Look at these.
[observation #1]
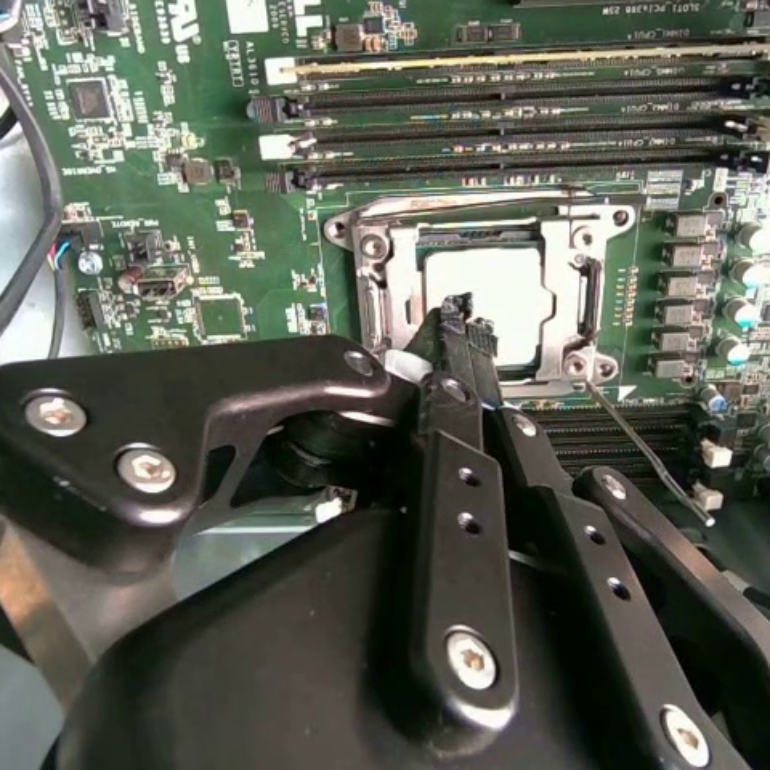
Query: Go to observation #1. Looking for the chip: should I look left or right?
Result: Left
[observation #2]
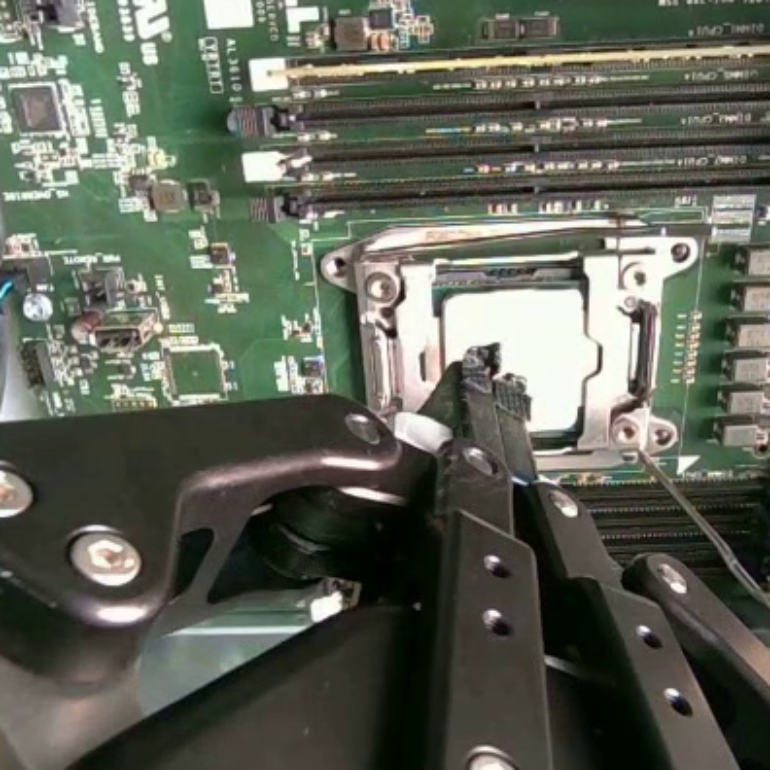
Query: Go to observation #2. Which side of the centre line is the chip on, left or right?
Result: Left
